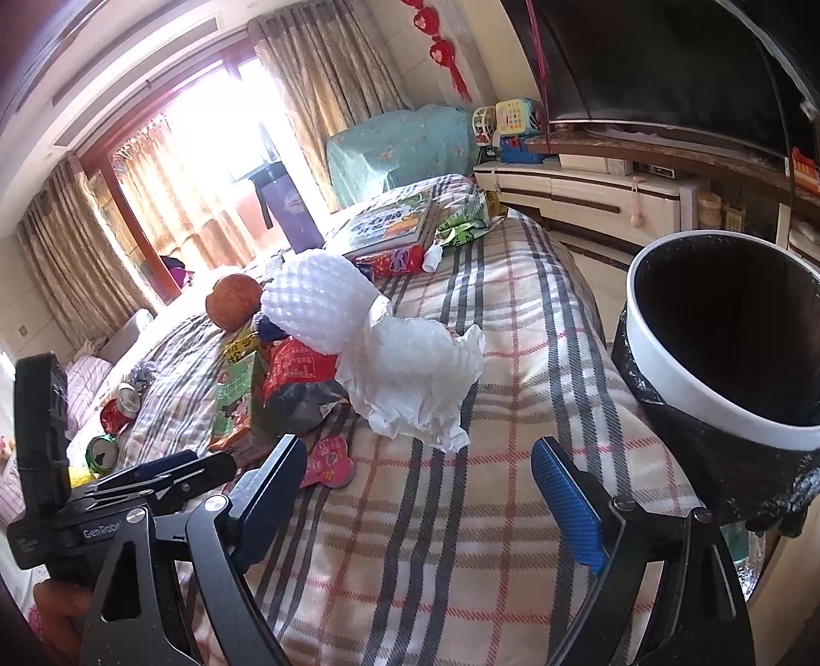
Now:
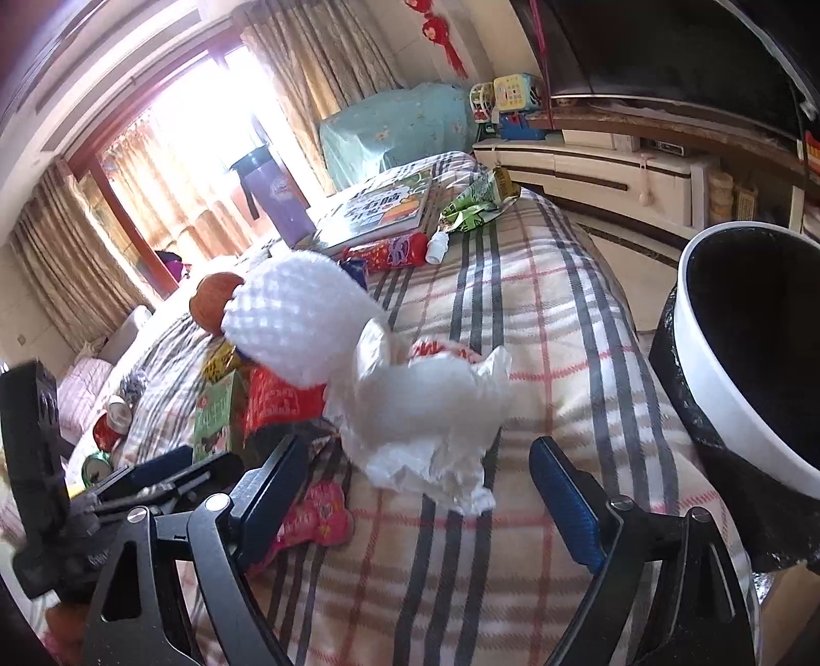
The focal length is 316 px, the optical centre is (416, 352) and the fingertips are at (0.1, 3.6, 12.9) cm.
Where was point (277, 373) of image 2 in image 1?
[302, 340]
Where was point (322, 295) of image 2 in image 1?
[341, 282]
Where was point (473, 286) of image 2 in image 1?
[460, 288]
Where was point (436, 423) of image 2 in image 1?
[423, 380]
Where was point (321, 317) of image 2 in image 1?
[340, 298]
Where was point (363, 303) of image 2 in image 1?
[371, 291]
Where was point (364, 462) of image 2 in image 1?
[366, 413]
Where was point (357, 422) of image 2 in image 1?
[362, 382]
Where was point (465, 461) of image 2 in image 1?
[447, 406]
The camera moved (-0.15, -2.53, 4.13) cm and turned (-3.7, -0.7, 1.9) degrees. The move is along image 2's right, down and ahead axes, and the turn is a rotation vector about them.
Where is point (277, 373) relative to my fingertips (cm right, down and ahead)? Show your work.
Same point in image 1: (302, 340)
Lens distortion: small
Without the rotation = (302, 340) rotated by (3.7, 0.7, -1.9) degrees = (305, 323)
Shift in y = 323 - 373 = -50 px
Pixels from centre = 323 - 352 = -29 px
Depth = (focal length · move down - pixels from centre · move ahead) / shift = (316 · (-2.53) - (-29) · 4.13) / (-50) = (-799.48 - (-119.77)) / (-50) = -679.71 / (-50) = 13.6 cm
Right of the camera ≈ -6.4 cm
Down from the camera ≈ 1.0 cm
From the fingertips = (right, down, depth) - fingertips = (-6.4, 1.0, 13.6) - (0.1, 3.6, 12.9) = (-6.5, -2.6, 0.7) cm
Would the fingertips close on that exact spot? no
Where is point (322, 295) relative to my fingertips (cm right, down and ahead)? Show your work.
Same point in image 1: (341, 282)
Lens distortion: small
Without the rotation = (341, 282) rotated by (3.7, 0.7, -1.9) degrees = (341, 263)
Shift in y = 263 - 295 = -32 px
Pixels from centre = 263 - 352 = -89 px
Depth = (focal length · move down - pixels from centre · move ahead) / shift = (316 · (-2.53) - (-89) · 4.13) / (-32) = (-799.48 - (-367.57)) / (-32) = -431.91 / (-32) = 13.5 cm
Right of the camera ≈ -4.2 cm
Down from the camera ≈ -2.5 cm
From the fingertips = (right, down, depth) - fingertips = (-4.2, -2.5, 13.5) - (0.1, 3.6, 12.9) = (-4.3, -6.1, 0.6) cm
Would the fingertips close on that exact spot? no
